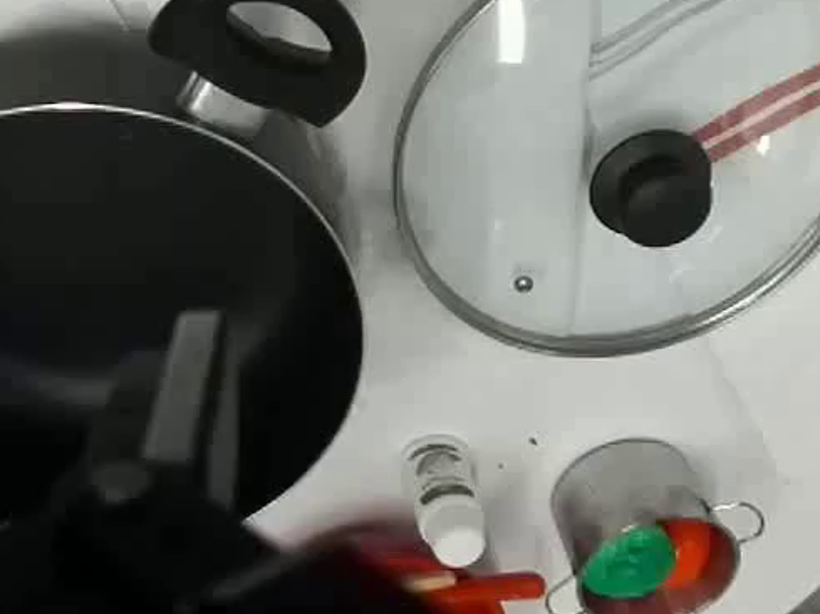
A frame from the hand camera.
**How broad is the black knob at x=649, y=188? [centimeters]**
~5.6 cm.

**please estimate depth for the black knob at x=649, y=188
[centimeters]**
~58.5 cm.

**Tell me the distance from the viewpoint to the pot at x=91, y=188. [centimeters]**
~60.2 cm.

